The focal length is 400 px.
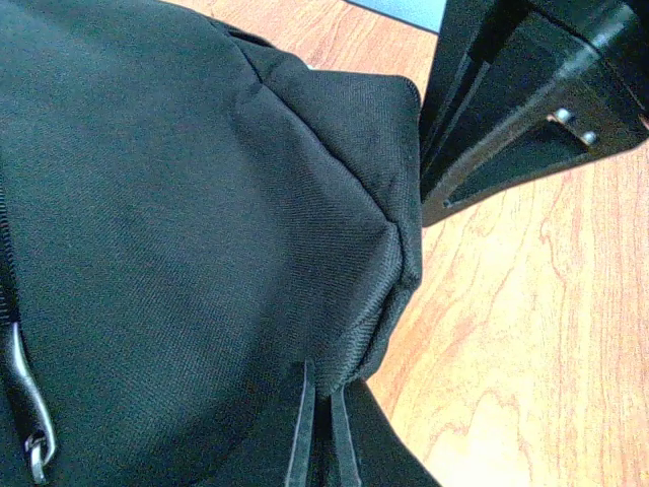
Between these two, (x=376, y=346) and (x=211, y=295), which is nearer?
(x=376, y=346)

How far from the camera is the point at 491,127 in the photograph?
11.3cm

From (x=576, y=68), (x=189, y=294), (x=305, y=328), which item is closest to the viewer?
(x=576, y=68)

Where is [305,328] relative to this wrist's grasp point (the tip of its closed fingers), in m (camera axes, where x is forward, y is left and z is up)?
(0.018, 0.005, 0.011)

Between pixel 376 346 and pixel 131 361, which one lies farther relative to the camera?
pixel 131 361

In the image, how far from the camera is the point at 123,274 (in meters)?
0.141

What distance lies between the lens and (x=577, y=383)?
19.4 centimetres

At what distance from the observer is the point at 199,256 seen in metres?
0.141

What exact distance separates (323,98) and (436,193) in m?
0.053

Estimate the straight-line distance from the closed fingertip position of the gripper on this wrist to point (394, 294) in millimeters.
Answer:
30

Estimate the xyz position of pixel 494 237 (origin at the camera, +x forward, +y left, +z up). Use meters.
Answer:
(0.235, -0.103, 0.005)

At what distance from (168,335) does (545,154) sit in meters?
0.141

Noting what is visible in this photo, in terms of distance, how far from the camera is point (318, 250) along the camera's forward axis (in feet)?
0.393

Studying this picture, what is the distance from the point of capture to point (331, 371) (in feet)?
0.286

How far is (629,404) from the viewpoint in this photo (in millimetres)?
192

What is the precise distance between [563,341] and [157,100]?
0.766 ft

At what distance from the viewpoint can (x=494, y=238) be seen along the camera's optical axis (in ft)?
0.771

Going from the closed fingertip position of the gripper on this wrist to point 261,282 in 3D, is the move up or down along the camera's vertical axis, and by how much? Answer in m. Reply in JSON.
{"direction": "up", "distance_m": 0.022}

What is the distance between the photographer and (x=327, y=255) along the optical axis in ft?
0.383

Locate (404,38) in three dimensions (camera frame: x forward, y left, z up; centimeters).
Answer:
(33.5, -7.1, 17.6)

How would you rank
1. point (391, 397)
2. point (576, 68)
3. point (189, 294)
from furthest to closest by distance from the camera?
1. point (391, 397)
2. point (189, 294)
3. point (576, 68)

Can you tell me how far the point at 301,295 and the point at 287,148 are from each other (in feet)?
0.180

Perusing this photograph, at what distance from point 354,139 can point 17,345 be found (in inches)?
5.13

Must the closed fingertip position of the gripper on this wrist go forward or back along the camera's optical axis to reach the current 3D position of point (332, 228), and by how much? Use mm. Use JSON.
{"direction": "forward", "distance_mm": 24}

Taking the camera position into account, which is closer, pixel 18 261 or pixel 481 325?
pixel 18 261

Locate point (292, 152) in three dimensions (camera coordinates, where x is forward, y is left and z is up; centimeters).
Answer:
(13.9, 1.0, 3.3)

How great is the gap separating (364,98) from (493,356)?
0.141m
